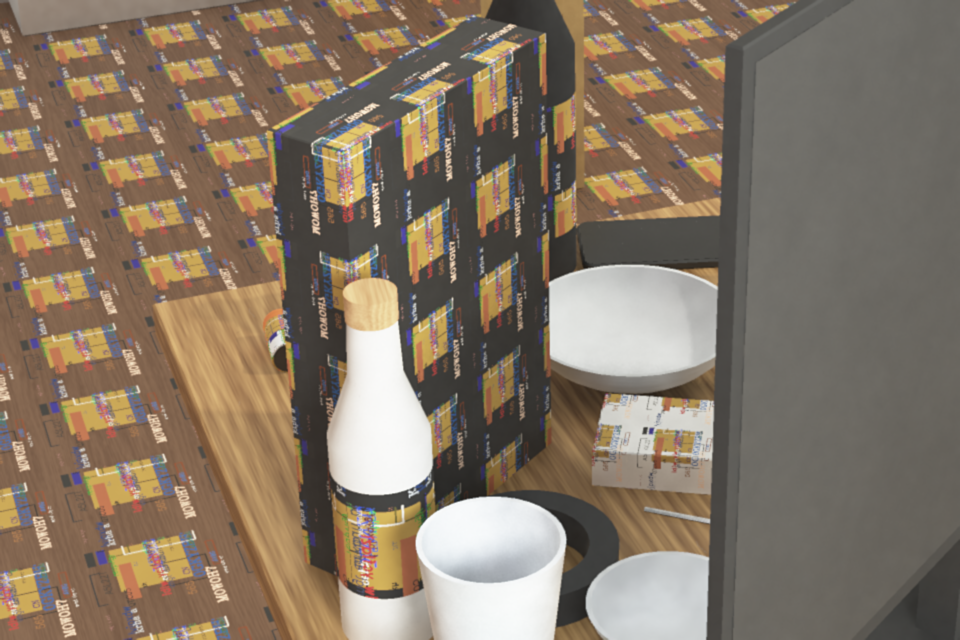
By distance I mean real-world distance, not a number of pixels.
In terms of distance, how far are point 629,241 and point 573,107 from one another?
0.467 ft

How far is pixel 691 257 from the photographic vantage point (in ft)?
5.405

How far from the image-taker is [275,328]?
154.0cm

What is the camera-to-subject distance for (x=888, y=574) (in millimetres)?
1086

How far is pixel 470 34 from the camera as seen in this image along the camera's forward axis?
4.235 ft

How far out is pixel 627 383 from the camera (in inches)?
57.08

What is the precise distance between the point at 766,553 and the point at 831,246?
0.477 feet

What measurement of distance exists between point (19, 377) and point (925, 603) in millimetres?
1804

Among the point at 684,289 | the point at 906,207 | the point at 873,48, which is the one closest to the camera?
the point at 873,48

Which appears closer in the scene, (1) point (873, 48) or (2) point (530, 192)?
(1) point (873, 48)

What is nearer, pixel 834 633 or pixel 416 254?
pixel 834 633

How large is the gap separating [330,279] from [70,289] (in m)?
1.876

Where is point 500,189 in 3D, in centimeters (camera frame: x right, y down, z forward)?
(1.3, -8.0, 129.8)

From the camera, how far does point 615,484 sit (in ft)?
4.576

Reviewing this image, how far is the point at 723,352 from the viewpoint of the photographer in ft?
2.853

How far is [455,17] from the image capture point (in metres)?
3.844

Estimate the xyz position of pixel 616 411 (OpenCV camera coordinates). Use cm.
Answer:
(9.2, 6.2, 142.3)
